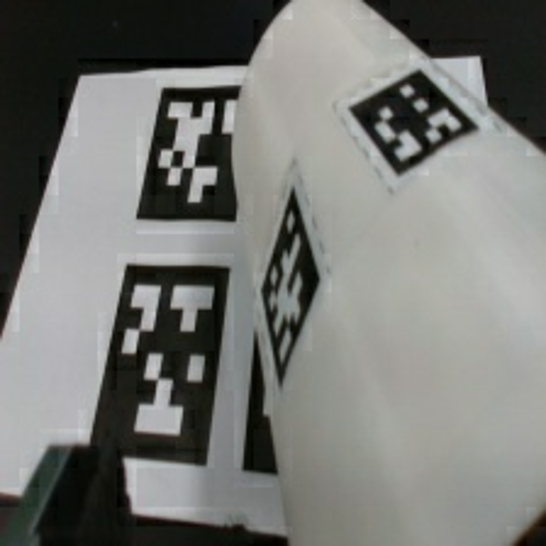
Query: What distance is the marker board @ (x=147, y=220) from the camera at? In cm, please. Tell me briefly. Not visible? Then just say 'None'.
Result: Looks like 18.1 cm.
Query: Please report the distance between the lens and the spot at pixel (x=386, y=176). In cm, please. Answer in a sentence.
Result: That's 7.9 cm.
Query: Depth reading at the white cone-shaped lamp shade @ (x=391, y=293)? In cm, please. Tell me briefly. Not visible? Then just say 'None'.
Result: Maybe 6.8 cm.
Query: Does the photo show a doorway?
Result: no
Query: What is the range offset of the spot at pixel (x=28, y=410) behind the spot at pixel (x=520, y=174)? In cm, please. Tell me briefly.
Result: Close to 8.7 cm.
